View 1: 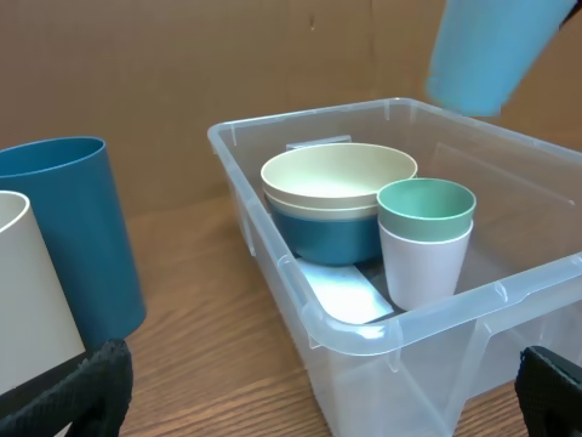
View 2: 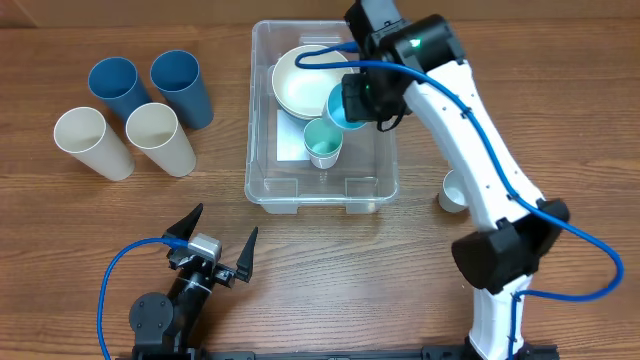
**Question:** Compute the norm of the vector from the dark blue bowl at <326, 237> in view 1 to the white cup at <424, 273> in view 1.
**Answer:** 10.8 centimeters

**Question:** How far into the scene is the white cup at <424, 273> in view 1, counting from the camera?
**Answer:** 30.0 centimeters

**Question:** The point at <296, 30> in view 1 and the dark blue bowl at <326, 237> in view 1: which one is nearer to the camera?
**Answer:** the dark blue bowl at <326, 237> in view 1

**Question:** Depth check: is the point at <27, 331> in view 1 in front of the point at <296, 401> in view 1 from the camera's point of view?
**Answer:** yes

